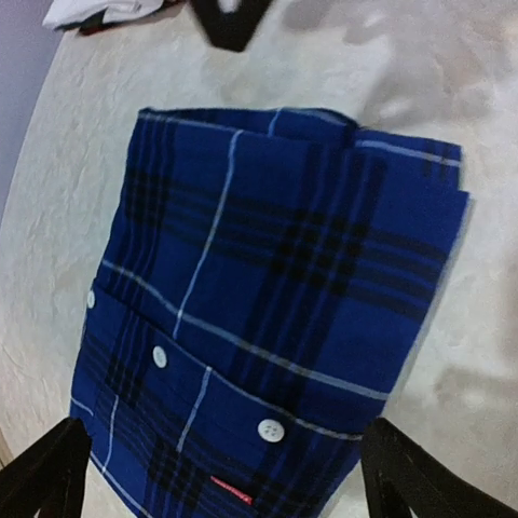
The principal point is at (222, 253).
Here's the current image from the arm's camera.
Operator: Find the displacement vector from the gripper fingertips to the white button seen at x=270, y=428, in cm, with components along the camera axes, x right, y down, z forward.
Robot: (2.2, 2.8, 6.3)
